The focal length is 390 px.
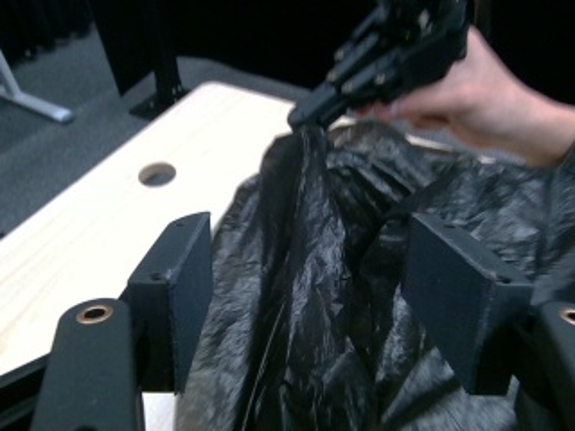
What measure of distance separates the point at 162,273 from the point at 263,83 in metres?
1.72

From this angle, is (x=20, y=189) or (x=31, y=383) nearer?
(x=31, y=383)

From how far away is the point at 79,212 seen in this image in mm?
468

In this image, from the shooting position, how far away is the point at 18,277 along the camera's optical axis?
1.317 feet

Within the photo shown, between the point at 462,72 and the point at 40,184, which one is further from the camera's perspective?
the point at 40,184

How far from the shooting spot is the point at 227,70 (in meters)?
1.80

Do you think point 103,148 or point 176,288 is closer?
point 176,288

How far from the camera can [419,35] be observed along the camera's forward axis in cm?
26.8

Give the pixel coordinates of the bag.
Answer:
[326,342]

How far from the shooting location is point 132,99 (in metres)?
1.86

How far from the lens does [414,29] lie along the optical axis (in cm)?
26.9

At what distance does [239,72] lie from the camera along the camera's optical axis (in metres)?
1.76

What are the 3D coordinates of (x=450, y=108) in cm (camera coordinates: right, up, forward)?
(12.3, 8.1, 30.0)

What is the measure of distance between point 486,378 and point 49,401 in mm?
74

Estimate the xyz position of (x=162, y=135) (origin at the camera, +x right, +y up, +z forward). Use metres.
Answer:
(-0.188, 0.120, 0.579)

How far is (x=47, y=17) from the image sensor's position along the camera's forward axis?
83.56 inches

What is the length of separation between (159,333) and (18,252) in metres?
0.45

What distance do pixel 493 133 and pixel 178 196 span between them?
353 millimetres
